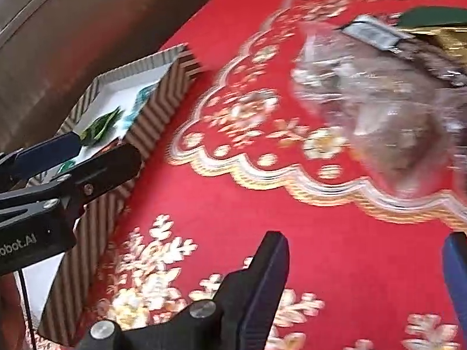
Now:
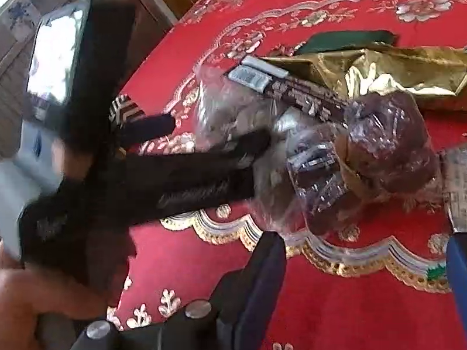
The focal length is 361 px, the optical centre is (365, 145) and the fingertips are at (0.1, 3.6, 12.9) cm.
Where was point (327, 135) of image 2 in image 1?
out of view
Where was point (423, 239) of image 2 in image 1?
out of view
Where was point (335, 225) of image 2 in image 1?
out of view
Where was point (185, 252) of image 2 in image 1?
[280, 213]
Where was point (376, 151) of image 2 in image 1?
out of view
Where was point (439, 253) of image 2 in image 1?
out of view
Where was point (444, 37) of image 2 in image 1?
out of view
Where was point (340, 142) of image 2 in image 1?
out of view
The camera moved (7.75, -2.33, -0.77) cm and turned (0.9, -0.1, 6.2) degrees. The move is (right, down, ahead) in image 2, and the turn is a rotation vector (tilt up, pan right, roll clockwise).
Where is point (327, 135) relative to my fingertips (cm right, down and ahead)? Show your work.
Match in image 1: out of view, so can't triangulate
Depth ≈ 17.6 cm
Right of the camera = (x − centre x) × depth ÷ focal length = (327 − 365) × 17.6 ÷ 361 = -1.9 cm
Down from the camera = (y − centre y) × depth ÷ focal length = (135 − 145) × 17.6 ÷ 361 = -0.5 cm
Offset = (right, down, depth) − fingertips = (-1.9, -0.5, 17.6) − (0.1, 3.6, 12.9) = (-2.0, -4.1, 4.7) cm
Is that point where the fingertips would close? no
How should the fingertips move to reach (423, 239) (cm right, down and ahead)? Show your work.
Match in image 1: out of view, so can't triangulate
Depth ≈ 17.0 cm
Right of the camera ≈ 2.8 cm
Down from the camera ≈ 4.6 cm
Offset = (right, down, depth) − fingertips = (2.8, 4.6, 17.0) − (0.1, 3.6, 12.9) = (2.7, 1.0, 4.1) cm
Is that point where the fingertips would close? no
